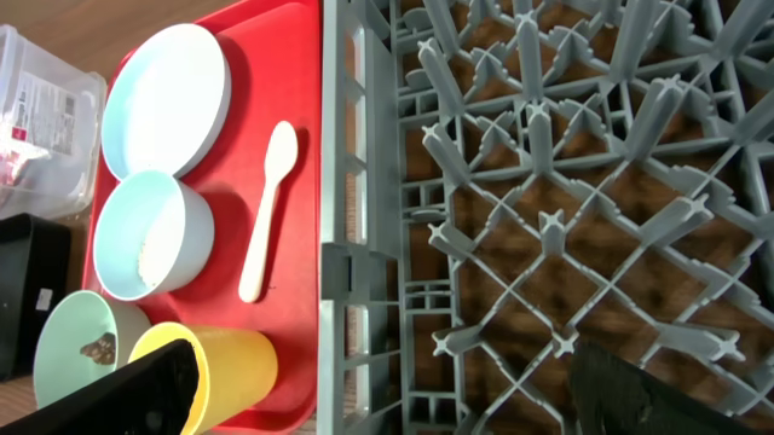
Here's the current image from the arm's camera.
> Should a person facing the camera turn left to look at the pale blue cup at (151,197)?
No.
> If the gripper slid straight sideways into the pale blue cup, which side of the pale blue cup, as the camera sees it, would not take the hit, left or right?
Left.
